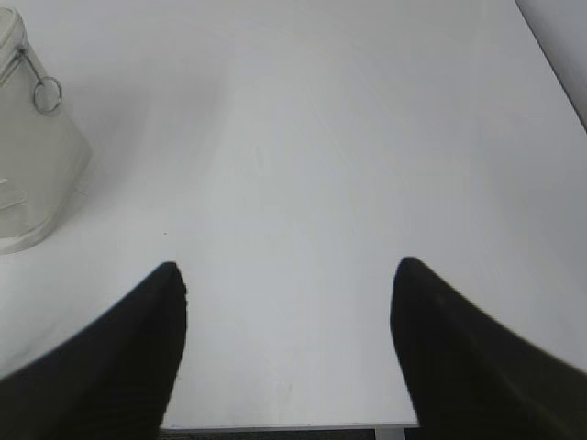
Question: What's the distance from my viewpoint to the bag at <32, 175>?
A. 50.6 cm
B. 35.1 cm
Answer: B

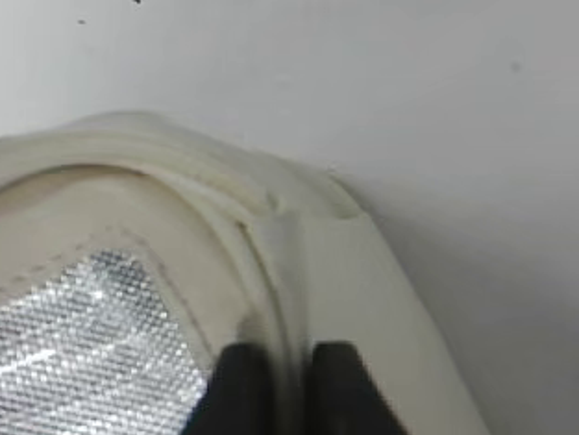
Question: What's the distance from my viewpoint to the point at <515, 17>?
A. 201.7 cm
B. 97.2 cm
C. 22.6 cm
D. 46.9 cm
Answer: C

